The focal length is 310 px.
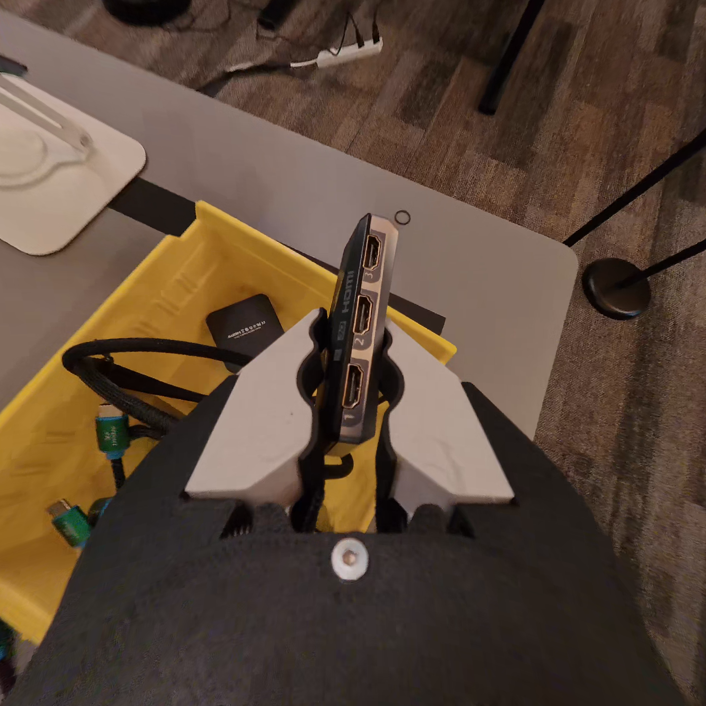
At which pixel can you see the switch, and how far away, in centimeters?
(361, 331), 11.0 centimeters

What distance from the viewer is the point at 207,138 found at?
35.5 cm

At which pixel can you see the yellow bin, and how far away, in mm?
[162,299], 227 mm

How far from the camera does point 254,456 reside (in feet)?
0.230

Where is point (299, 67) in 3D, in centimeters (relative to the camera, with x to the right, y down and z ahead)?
(-24.0, -123.9, 130.7)

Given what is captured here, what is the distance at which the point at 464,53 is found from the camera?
1.406 meters

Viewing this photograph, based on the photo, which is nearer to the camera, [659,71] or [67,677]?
[67,677]

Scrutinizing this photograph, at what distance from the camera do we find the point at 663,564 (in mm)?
947

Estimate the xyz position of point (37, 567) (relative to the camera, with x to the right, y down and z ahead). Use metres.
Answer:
(-0.224, 0.151, 0.215)

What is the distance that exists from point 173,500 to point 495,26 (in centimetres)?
225.1

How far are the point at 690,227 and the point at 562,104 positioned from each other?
0.754 meters

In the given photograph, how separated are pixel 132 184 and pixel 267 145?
15.7 cm

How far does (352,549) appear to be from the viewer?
5.2cm

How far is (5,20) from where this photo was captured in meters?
0.374

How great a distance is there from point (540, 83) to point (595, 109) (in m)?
0.272

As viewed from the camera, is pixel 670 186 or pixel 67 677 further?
pixel 670 186

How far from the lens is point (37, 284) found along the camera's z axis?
0.970 ft

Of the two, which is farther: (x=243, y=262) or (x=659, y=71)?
(x=659, y=71)

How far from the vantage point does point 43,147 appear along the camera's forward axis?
0.321 m
